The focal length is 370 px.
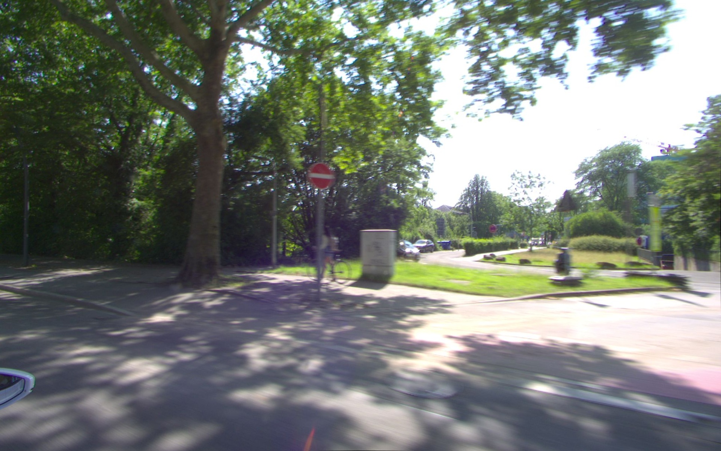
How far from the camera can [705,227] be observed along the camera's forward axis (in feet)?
96.1

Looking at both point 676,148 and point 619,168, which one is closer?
point 676,148

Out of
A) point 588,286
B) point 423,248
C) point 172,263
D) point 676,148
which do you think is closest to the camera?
point 588,286

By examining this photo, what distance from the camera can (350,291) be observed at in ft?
31.8

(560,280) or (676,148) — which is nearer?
(560,280)

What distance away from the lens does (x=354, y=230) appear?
2141 cm

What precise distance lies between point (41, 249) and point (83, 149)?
32.0 ft

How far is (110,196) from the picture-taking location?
743 inches

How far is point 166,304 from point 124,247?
14.9 m

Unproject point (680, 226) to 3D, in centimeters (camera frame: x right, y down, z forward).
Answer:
(3096, -51, 3570)

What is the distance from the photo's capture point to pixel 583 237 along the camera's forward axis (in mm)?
48572

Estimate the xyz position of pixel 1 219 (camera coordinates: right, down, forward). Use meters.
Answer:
(-27.26, -0.95, 27.96)

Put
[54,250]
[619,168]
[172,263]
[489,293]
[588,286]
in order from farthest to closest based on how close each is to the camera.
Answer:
[619,168] → [54,250] → [172,263] → [588,286] → [489,293]

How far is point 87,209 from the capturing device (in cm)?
2325

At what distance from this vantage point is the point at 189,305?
7.99 meters

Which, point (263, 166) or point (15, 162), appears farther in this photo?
point (15, 162)

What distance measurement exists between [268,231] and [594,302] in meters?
14.4

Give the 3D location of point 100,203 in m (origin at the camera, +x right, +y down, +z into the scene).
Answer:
(-14.10, -1.52, 19.98)

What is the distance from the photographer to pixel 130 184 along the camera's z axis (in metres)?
19.6

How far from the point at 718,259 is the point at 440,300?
113 feet

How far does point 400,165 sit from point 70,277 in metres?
23.7

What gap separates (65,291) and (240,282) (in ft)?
14.5

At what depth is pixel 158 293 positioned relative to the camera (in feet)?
30.0
